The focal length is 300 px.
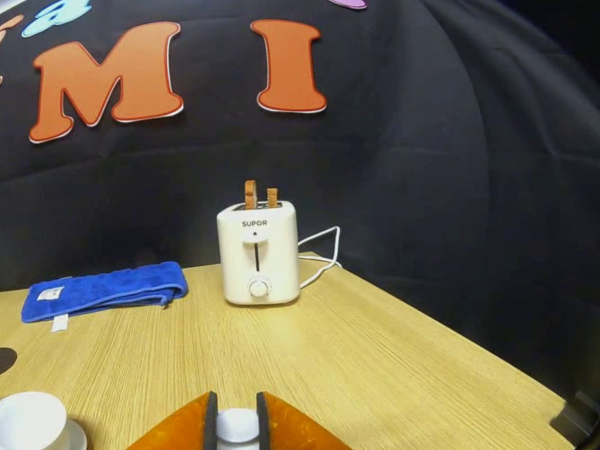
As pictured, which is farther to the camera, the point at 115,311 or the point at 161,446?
the point at 115,311

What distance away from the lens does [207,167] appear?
0.59 meters

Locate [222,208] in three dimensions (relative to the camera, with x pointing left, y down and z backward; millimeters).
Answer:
(172, -45, -631)

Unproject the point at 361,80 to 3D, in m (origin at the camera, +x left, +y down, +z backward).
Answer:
(-0.186, -0.432, -0.652)

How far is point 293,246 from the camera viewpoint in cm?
44.6

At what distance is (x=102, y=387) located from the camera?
0.20m

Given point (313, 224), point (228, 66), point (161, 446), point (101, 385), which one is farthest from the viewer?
point (313, 224)

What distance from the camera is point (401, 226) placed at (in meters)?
0.69

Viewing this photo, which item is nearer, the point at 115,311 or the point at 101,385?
the point at 101,385

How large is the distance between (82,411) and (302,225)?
62.6cm

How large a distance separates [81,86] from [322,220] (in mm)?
695

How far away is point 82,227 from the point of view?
20.05 inches

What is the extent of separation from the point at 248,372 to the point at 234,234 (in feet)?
0.77

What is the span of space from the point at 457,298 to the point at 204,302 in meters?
0.58

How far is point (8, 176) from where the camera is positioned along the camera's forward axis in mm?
393

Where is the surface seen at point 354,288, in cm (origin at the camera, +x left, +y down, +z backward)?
(-10.3, 12.6, -50.7)

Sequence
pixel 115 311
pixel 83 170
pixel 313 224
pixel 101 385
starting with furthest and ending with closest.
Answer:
pixel 313 224
pixel 83 170
pixel 115 311
pixel 101 385

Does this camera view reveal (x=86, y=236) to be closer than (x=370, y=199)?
Yes

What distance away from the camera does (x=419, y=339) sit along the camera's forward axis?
314mm

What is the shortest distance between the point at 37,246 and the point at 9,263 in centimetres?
11.0

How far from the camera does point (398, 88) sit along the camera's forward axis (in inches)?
25.40

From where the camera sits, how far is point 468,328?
58.7cm

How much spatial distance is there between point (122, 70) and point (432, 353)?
0.80 m
